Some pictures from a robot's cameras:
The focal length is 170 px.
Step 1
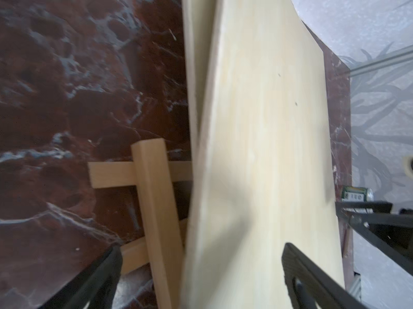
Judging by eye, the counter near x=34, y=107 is 126 millimetres from the camera.
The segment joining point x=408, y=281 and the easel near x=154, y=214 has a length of 904 millimetres.
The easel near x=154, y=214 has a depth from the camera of 134 millimetres.
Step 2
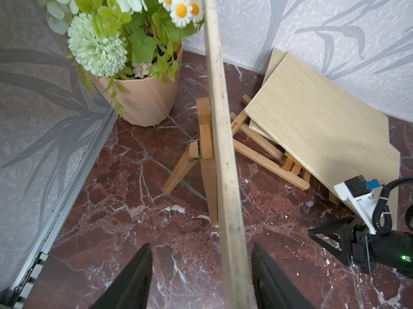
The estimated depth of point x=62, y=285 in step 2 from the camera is 321 millimetres.
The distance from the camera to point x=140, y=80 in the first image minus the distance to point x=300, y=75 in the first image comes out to -44 millimetres.
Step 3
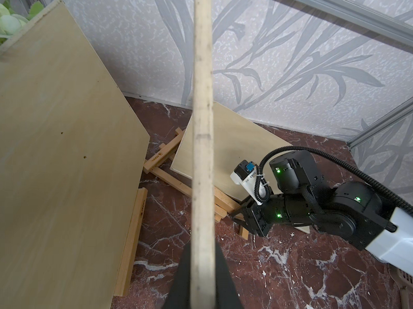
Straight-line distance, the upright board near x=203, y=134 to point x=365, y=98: 859 millimetres.
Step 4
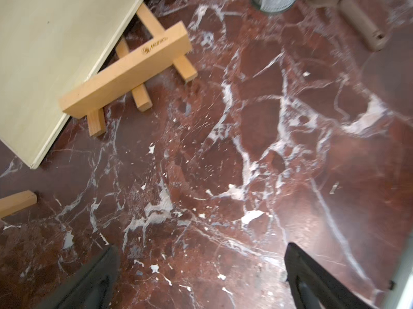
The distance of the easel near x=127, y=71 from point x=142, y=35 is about 119 millimetres.
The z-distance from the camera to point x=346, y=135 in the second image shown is 490 millimetres.
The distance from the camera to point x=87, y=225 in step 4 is 231 millimetres.
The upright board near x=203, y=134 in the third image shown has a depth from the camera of 71 millimetres.
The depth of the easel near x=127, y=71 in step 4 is 221 millimetres.
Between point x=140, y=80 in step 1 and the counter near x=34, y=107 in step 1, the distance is 87 millimetres.
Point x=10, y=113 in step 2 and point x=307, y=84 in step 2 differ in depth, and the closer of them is point x=10, y=113 in step 2.
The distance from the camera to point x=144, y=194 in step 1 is 139 millimetres.
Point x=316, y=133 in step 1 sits 254 millimetres from the camera.
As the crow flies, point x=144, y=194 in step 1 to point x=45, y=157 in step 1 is 79 millimetres.
